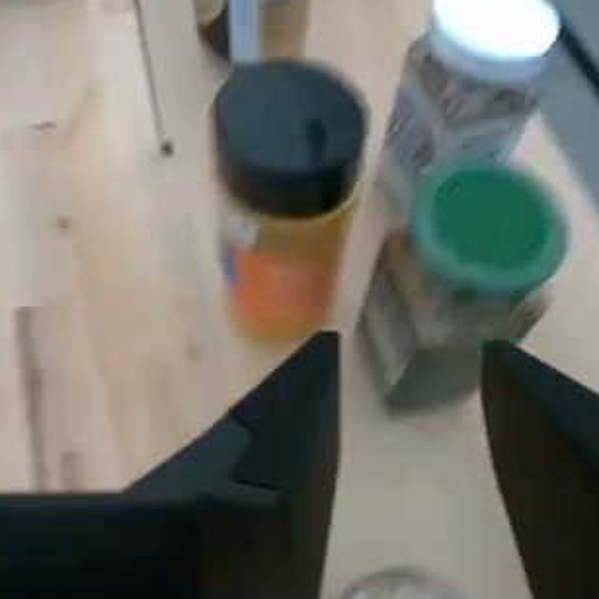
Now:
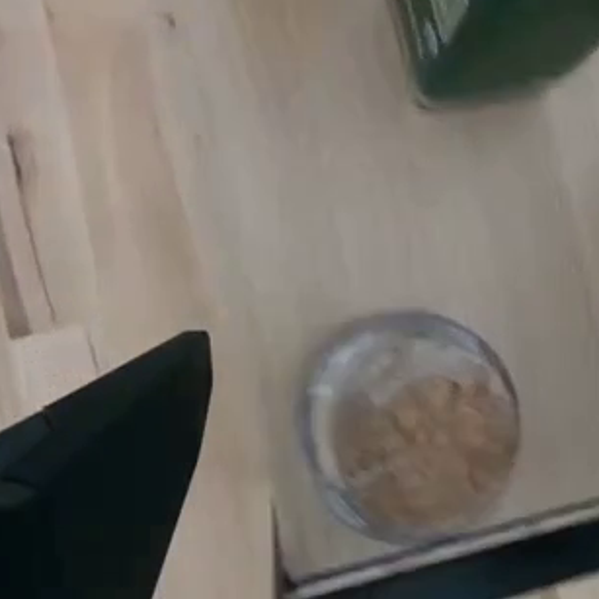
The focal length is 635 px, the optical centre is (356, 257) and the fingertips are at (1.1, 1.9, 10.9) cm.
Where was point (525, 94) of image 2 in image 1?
[454, 402]
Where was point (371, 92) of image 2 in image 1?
[353, 410]
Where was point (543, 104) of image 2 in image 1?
[467, 406]
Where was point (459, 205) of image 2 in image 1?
[421, 484]
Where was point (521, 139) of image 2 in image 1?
[456, 432]
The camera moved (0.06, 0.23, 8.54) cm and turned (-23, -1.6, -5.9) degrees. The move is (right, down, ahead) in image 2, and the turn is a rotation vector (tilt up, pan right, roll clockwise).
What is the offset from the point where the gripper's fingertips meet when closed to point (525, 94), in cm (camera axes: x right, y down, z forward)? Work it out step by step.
Match in image 1: (454, 402)
Lens distortion: small
With the camera's turn undone = (454, 402) rotated by (23, 1.6, 5.9) degrees = (469, 154)
Disparity in y = 154 − 94 = 60 px
Pixels from centre = 154 − 257 = -103 px
Depth = (focal length × move down − pixels from centre × move ahead) / disparity = (635 × 0.23 − (-103) × 8.54) / 60 = (146.05 − (-879.62)) / 60 = 1025.67 / 60 = 17.1 cm
Right of the camera = (x − centre x) × depth / focal length = (525 − 356) × 17.1 / 635 = 4.6 cm
Down from the camera = (y − centre y) × depth / focal length = (94 − 257) × 17.1 / 635 = -4.4 cm
From the fingertips = (right, down, depth) − fingertips = (4.6, -4.4, 17.1) − (1.1, 1.9, 10.9) = (3.5, -6.3, 6.2) cm
Would closing now pinch that exact spot? no
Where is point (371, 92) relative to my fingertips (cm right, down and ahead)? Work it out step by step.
Match in image 1: (353, 410)
Lens distortion: small
With the camera's turn undone = (353, 410) rotated by (23, 1.6, 5.9) degrees = (369, 152)
Disparity in y = 152 − 92 = 60 px
Pixels from centre = 152 − 257 = -105 px
Depth = (focal length × move down − pixels from centre × move ahead) / disparity = (635 × 0.23 − (-105) × 8.54) / 60 = (146.05 − (-896.7)) / 60 = 1042.75 / 60 = 17.4 cm
Right of the camera = (x − centre x) × depth / focal length = (371 − 356) × 17.4 / 635 = 0.4 cm
Down from the camera = (y − centre y) × depth / focal length = (92 − 257) × 17.4 / 635 = -4.5 cm
From the fingertips = (right, down, depth) − fingertips = (0.4, -4.5, 17.4) − (1.1, 1.9, 10.9) = (-0.7, -6.4, 6.5) cm
Would closing now pinch that exact spot? no
